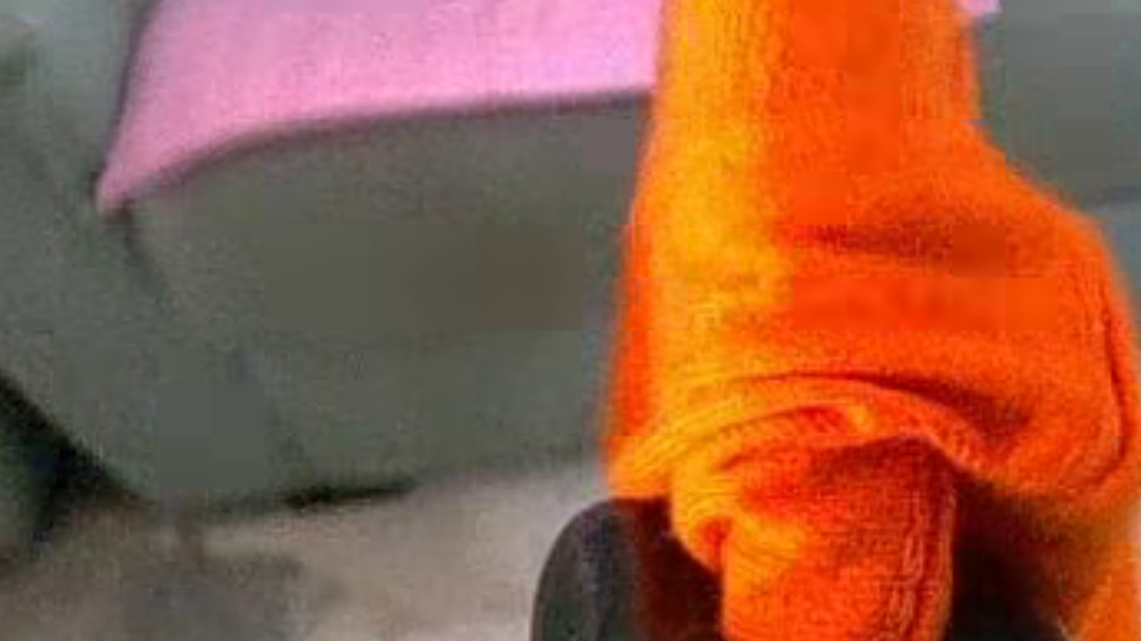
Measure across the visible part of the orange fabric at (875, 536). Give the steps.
Physical span ≈ 2.7 cm
Edge pixels: (682, 536), (1132, 536)
Span in the image = 1132 − 682 = 450 px
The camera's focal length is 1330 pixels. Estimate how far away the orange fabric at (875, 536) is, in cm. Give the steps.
Depth = focal length × physical span ÷ span in the image = 1330 × 2.7 ÷ 450 = 8.0 cm
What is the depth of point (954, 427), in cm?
7.3
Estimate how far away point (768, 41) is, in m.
0.080
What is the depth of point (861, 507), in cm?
7.1
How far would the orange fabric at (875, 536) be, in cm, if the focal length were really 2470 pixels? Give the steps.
Depth = focal length × physical span ÷ span in the image = 2470 × 2.7 ÷ 450 = 14.8 cm
